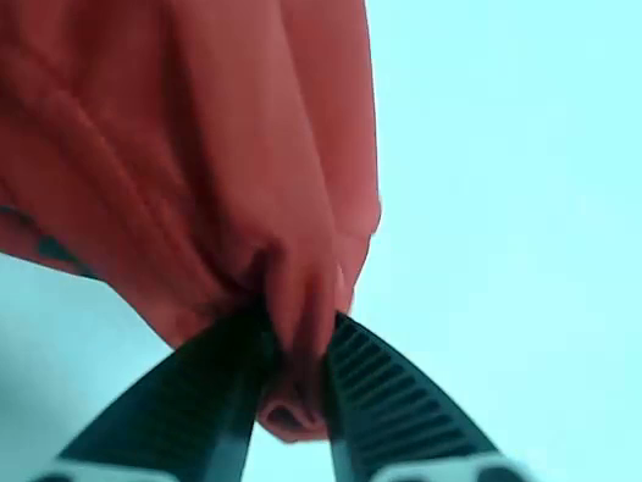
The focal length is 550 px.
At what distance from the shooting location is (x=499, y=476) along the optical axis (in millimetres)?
76

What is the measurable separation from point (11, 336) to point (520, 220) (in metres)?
0.189

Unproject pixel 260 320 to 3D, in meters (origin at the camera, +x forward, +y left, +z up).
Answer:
(0.127, 0.014, -0.018)

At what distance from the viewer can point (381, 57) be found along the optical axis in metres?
0.181

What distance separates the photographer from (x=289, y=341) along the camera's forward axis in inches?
5.21

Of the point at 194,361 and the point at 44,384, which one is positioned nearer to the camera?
the point at 194,361

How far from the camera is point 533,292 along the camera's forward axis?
208 millimetres

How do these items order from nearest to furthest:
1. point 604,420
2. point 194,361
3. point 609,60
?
point 194,361 → point 609,60 → point 604,420

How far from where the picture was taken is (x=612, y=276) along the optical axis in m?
0.207

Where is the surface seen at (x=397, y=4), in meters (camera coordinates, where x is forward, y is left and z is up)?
(0.177, -0.025, 0.076)

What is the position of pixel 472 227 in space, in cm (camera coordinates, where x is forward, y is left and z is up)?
(19.9, -5.5, 0.5)

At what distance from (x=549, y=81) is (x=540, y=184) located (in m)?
0.036

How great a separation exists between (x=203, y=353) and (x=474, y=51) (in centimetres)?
13.4

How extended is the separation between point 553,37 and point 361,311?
0.378 feet

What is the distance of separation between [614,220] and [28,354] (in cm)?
22.0

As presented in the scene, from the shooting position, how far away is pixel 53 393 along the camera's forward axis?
208 mm

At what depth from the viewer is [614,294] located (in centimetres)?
21.0

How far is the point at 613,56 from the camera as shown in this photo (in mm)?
185

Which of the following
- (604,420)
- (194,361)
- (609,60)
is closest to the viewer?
(194,361)

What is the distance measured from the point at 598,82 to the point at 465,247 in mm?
71

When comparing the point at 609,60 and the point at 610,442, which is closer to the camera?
the point at 609,60

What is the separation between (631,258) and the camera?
0.206m
